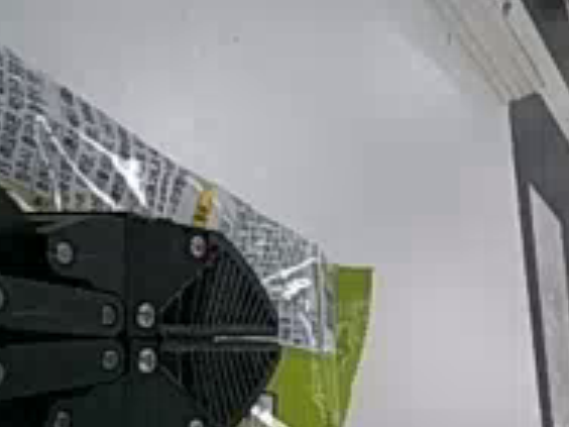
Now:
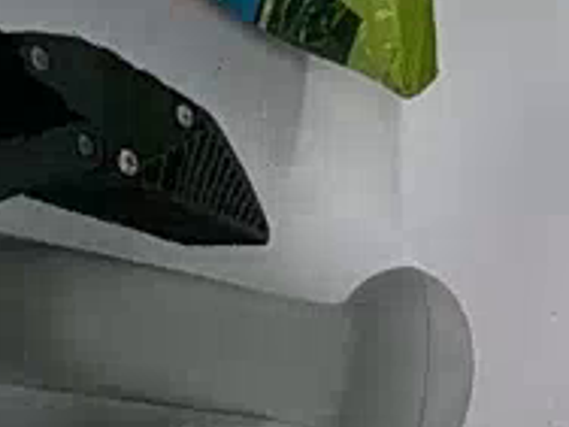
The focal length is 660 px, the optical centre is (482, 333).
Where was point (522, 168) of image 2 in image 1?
out of view
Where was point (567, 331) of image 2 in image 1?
out of view
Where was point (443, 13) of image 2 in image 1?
out of view
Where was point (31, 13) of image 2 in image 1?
out of view
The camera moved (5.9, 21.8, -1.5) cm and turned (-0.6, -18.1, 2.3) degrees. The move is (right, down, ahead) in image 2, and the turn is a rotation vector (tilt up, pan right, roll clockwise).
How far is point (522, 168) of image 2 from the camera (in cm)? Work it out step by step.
Same point in image 1: out of view, so can't triangulate
Depth ≈ 35.4 cm
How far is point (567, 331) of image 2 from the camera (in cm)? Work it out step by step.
Same point in image 1: out of view, so can't triangulate
Depth ≈ 35.5 cm
